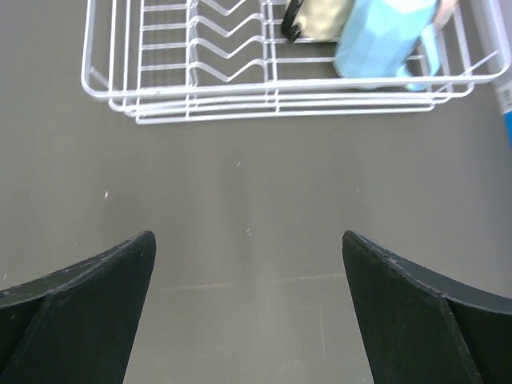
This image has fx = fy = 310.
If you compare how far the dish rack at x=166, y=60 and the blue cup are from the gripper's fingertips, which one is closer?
The blue cup.

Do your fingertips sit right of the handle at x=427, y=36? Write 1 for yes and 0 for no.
0

